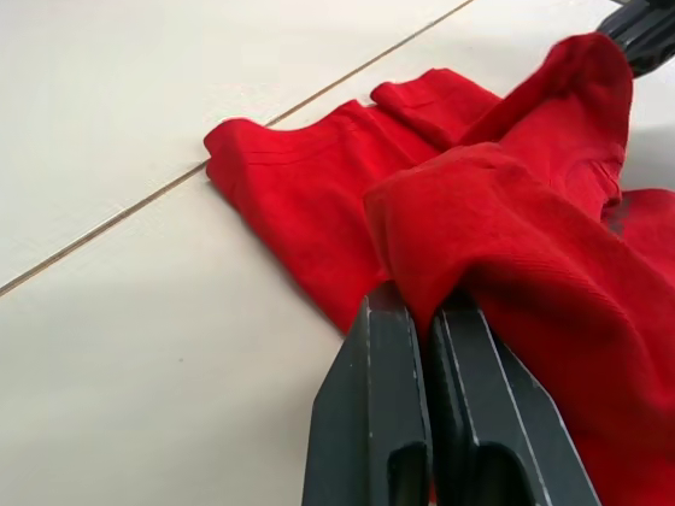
<question>Which is nearer to the camera, would you say: the surface at x=335, y=316 or the surface at x=475, y=307?
Options: the surface at x=475, y=307 | the surface at x=335, y=316</question>
<answer>the surface at x=475, y=307</answer>
<question>Tell me if the surface at x=404, y=404 is beyond 0.025 meters from the camera.
Options: No | Yes</question>
<answer>Yes</answer>
<question>Say which is nearer to the lens: the surface at x=386, y=130 or the surface at x=467, y=337.
Options: the surface at x=386, y=130 | the surface at x=467, y=337</question>
<answer>the surface at x=467, y=337</answer>
<question>What's the camera's distance to the surface at x=409, y=93?
Options: 0.406 meters | 0.246 meters | 0.670 meters</question>
<answer>0.246 meters</answer>
